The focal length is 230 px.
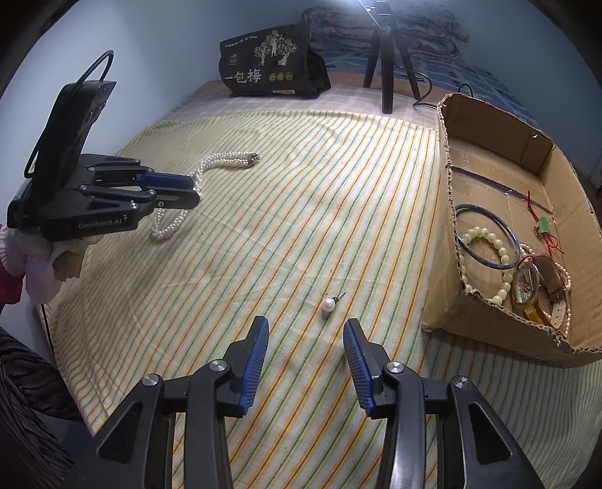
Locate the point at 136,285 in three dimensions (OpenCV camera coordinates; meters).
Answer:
(-0.162, 0.023, 0.183)

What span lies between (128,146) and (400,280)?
0.602 meters

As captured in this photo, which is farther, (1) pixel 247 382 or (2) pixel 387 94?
(2) pixel 387 94

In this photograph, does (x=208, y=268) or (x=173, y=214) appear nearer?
(x=208, y=268)

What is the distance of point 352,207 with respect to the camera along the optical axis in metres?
0.183

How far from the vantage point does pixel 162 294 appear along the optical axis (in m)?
0.172

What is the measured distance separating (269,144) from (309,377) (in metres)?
0.255

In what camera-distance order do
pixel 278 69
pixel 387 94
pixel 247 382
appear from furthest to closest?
pixel 278 69, pixel 387 94, pixel 247 382

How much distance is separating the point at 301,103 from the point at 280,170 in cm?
19.8

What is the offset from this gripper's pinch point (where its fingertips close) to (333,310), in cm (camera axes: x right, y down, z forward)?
(1.8, -0.6, 1.5)

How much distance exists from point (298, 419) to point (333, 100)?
0.412 m

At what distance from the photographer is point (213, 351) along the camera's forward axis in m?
0.142

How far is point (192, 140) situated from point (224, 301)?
29.8 centimetres

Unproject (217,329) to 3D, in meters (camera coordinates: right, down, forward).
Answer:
(-0.060, 0.047, 0.150)

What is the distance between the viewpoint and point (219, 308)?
0.158 meters

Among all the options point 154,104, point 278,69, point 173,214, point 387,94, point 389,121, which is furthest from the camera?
point 154,104

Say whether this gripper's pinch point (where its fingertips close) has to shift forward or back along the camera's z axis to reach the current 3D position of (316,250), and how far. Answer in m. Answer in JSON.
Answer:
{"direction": "forward", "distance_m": 0.039}

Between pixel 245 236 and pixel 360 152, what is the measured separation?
0.152 metres

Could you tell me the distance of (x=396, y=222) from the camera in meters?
0.170

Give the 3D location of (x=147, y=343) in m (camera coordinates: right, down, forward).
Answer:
(-0.128, 0.067, 0.150)

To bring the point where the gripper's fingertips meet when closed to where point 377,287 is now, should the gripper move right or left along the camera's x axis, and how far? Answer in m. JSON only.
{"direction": "right", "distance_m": 0.048}

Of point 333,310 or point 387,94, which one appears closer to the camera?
point 333,310

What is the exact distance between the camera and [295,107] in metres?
0.315

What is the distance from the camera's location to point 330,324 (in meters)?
0.141

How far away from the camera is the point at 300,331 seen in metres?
0.142

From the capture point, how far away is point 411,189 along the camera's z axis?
0.605ft

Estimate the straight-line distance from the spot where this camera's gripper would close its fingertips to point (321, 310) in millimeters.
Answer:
21
